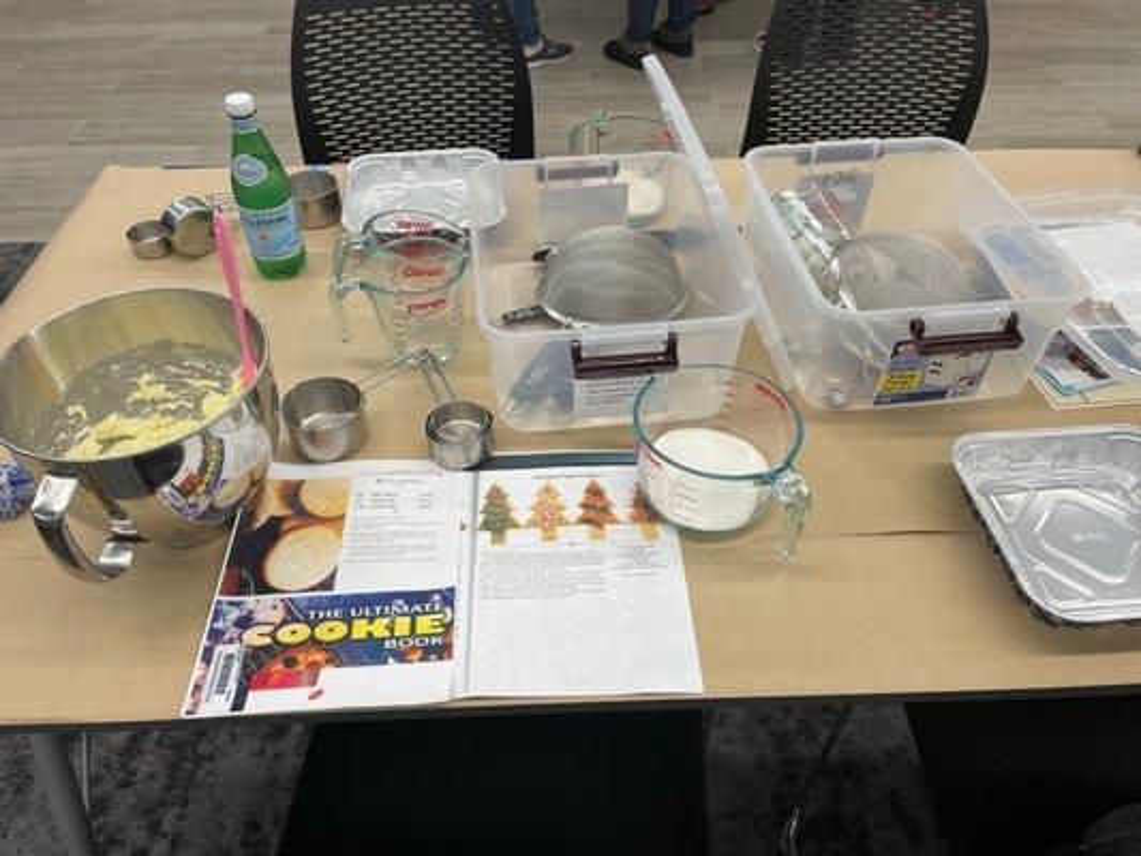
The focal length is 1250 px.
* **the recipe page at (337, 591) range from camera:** 41.3 inches
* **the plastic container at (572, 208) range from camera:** 53.1 inches
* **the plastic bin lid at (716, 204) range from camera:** 48.7 inches
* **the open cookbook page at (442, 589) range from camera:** 41.3 inches
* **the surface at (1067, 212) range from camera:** 57.8 inches
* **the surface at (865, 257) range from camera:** 49.0 inches
